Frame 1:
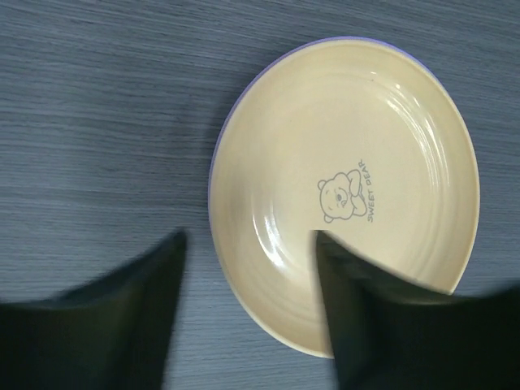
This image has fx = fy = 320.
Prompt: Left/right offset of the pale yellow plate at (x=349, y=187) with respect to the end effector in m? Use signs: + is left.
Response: -0.066

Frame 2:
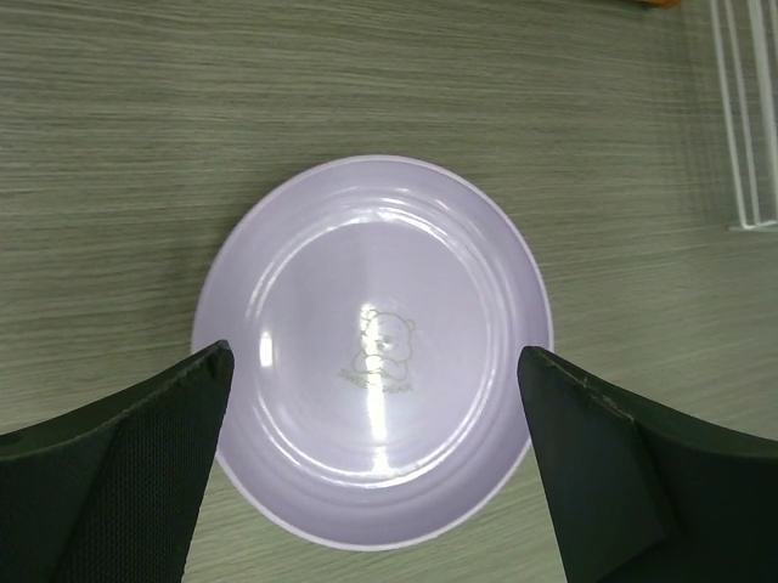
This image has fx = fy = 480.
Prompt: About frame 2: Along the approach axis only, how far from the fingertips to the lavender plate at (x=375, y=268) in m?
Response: 0.100

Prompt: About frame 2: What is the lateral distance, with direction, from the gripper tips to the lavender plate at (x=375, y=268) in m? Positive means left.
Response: 0.004

